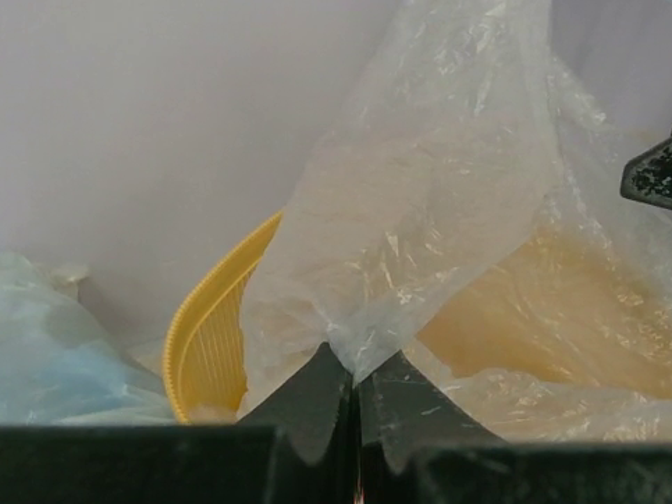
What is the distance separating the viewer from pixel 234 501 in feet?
0.10

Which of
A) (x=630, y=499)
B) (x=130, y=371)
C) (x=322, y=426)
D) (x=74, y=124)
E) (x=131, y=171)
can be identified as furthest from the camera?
(x=131, y=171)

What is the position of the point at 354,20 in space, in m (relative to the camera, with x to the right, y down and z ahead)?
(0.017, -0.212, 0.547)

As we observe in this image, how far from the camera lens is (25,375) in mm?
409

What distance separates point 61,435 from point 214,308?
1.044 feet

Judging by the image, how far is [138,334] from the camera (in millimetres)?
686

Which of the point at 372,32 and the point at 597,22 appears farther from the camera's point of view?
the point at 597,22

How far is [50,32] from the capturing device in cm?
45.3

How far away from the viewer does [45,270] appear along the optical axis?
0.58 m

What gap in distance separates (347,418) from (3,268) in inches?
19.39

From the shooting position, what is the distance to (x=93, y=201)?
559 mm

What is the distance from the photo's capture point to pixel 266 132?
1.933 feet

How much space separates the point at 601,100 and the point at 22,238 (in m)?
0.69

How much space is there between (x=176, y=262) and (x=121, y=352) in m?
0.20

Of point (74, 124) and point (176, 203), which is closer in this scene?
point (74, 124)

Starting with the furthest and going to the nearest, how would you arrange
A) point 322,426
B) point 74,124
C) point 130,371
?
point 74,124, point 130,371, point 322,426

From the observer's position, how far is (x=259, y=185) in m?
0.63

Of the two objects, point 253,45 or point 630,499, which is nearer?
point 630,499

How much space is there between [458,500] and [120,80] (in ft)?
1.72

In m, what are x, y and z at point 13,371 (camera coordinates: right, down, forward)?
(-0.216, 0.080, 0.411)

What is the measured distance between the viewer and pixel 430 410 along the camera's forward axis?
86 millimetres

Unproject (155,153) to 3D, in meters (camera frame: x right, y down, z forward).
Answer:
(-0.164, -0.090, 0.553)

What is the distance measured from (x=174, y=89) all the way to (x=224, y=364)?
0.28 meters
